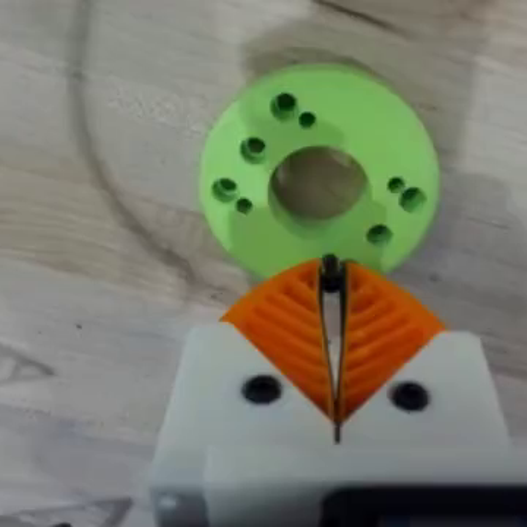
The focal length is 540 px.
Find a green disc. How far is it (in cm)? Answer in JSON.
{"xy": [318, 104], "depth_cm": 18.4}
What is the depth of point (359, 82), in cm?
18.1
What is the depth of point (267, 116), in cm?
18.6
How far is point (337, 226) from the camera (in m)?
0.21
